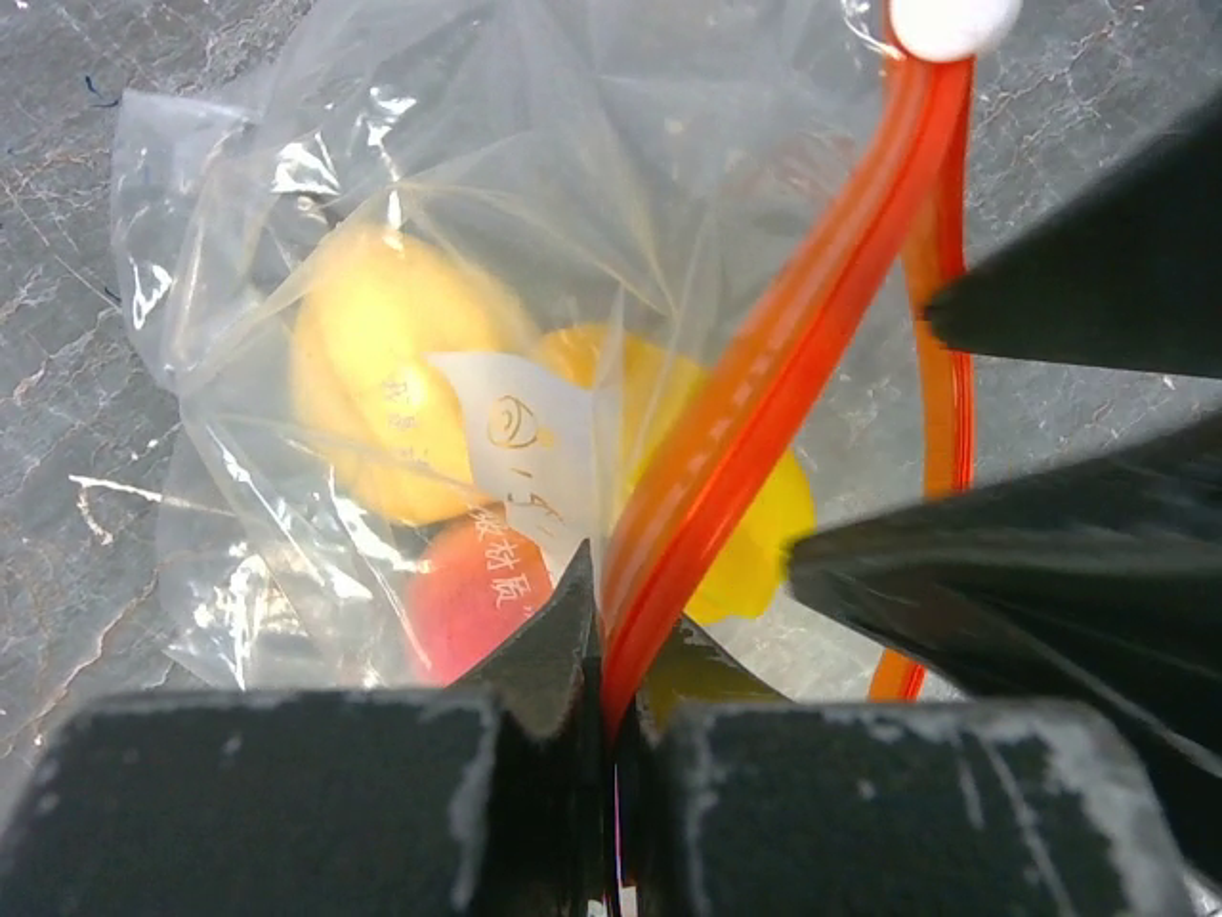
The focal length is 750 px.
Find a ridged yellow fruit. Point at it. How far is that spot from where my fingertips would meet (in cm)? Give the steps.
Where the fingertips would meet: at (610, 553), depth ≈ 14.9 cm
Ridged yellow fruit: at (388, 300), depth ≈ 23.3 cm
Forward = object depth − fingertip depth = 23.3 − 14.9 = 8.4 cm
Right of the fingertips ≈ -7.1 cm
Down from the fingertips ≈ -6.8 cm
Straight-line distance = √(forward² + right² + down²) = √(8.4² + (-7.1)² + (-6.8)²) = 12.9 cm
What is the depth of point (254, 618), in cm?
24.9
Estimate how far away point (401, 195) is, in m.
0.255
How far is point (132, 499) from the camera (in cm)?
24.6
